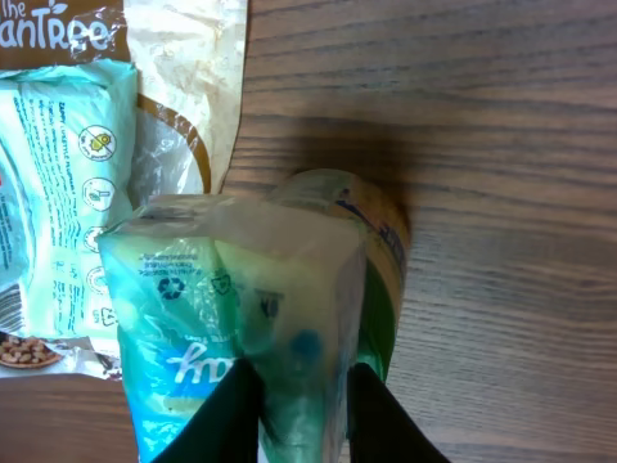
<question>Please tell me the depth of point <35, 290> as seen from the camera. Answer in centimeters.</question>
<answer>17.8 centimeters</answer>
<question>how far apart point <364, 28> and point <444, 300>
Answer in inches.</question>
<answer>4.6 inches</answer>
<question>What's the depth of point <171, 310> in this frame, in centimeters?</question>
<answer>8.8 centimeters</answer>
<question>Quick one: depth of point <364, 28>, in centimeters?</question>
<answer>15.0 centimeters</answer>
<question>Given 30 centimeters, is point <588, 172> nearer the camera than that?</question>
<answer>yes</answer>
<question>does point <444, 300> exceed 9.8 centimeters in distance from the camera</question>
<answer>yes</answer>
